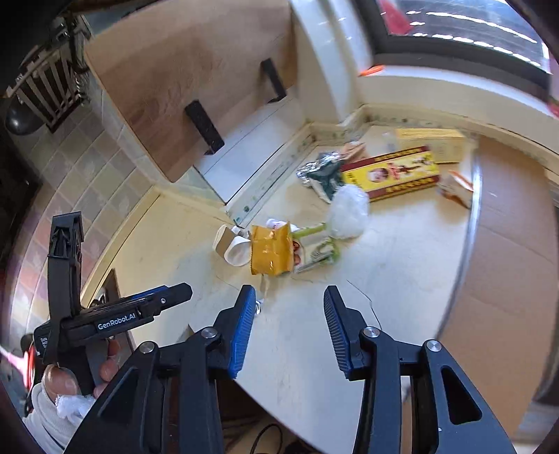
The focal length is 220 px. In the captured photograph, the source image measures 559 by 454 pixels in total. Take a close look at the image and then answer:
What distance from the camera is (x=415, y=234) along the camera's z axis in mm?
222

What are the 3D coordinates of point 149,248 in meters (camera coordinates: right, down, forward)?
(-0.352, 0.023, 0.469)

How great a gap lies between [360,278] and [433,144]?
223 mm

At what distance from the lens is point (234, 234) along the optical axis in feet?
0.999

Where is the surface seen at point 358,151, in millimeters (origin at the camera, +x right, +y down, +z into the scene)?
(101, -125, 279)

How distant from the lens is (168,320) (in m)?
0.303

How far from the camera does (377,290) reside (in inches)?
8.21

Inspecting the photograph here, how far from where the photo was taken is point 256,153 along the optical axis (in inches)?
14.43

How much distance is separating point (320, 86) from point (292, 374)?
44.4 centimetres

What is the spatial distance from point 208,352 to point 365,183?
253 millimetres

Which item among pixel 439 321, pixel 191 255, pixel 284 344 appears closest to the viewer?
pixel 439 321

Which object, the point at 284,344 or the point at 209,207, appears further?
the point at 209,207

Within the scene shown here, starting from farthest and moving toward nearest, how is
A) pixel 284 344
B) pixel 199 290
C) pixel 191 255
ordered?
pixel 191 255, pixel 199 290, pixel 284 344

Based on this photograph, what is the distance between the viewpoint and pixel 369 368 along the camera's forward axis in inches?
2.54

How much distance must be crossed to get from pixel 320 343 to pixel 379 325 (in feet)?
0.203

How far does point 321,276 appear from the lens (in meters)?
0.245

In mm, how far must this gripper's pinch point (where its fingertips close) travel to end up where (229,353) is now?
63

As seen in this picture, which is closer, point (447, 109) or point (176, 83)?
point (176, 83)

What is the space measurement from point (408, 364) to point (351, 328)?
1.18 inches

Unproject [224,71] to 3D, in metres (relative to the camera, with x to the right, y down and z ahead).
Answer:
(-0.084, -0.222, 0.214)

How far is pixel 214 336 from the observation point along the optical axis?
0.251 feet

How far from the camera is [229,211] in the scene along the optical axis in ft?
1.152

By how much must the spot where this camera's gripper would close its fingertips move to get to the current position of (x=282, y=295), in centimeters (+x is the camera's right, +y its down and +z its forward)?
(-0.7, 3.0, 12.2)

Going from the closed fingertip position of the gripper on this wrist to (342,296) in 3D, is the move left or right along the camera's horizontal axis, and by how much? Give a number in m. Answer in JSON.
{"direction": "right", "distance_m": 0.058}

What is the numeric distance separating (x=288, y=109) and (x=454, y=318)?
0.435 meters

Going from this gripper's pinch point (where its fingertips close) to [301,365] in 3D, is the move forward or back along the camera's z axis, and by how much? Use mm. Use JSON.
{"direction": "forward", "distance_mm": 65}
